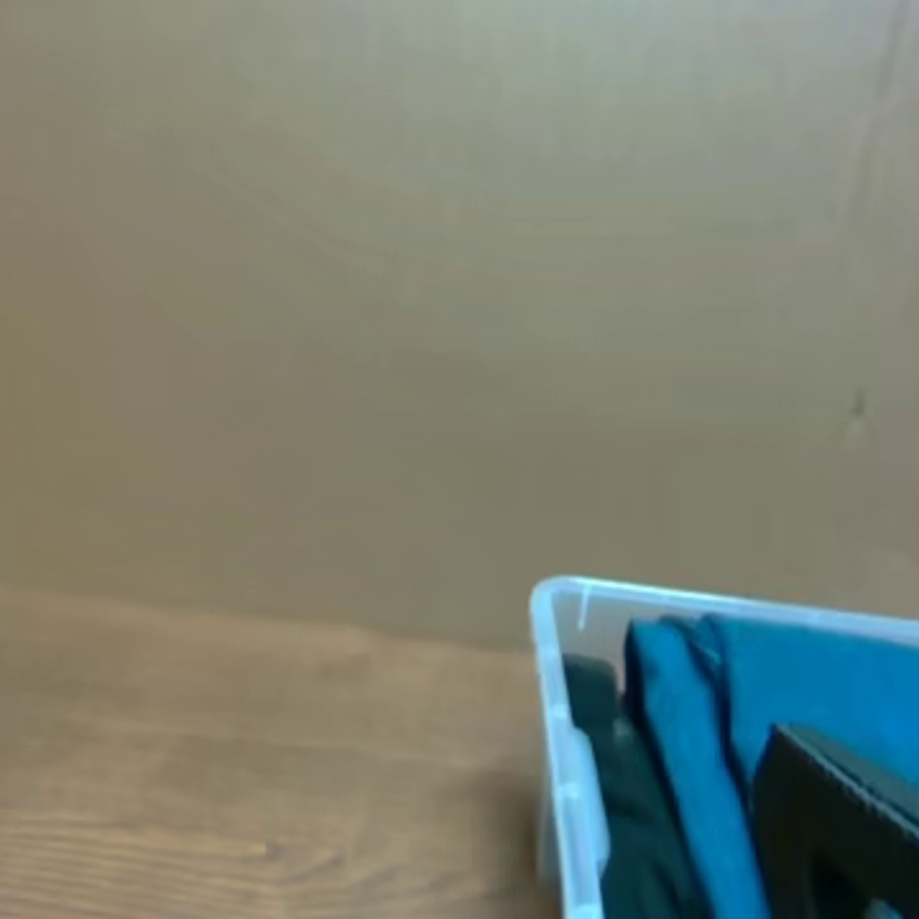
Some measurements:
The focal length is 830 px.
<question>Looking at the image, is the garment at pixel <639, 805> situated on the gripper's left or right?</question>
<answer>right</answer>
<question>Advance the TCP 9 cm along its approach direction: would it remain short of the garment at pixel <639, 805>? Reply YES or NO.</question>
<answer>YES</answer>
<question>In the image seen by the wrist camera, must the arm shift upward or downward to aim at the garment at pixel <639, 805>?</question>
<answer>down</answer>
